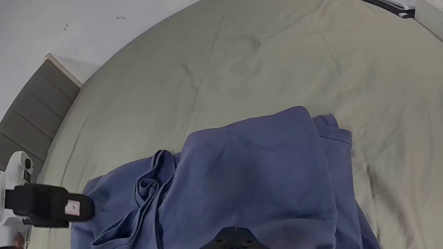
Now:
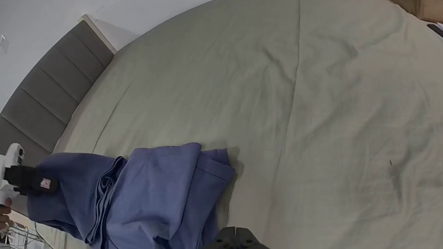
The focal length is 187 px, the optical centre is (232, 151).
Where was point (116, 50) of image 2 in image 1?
[82, 83]
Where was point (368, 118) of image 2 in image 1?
[261, 104]
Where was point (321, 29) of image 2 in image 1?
[236, 31]
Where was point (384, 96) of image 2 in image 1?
[284, 78]
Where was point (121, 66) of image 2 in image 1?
[83, 99]
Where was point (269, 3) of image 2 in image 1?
[201, 16]
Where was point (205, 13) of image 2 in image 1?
[151, 37]
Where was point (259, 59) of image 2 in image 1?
[178, 73]
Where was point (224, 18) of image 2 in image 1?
[163, 39]
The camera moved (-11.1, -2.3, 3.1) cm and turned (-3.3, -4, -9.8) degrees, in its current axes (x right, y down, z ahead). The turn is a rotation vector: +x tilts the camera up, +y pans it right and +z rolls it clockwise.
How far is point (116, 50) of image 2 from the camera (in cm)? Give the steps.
In image 1: (82, 83)
Lens distortion: too large to triangulate
Estimated depth ≈ 102.9 cm
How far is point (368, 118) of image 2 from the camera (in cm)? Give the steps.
In image 1: (261, 104)
Lens distortion: too large to triangulate
Estimated depth ≈ 19.9 cm
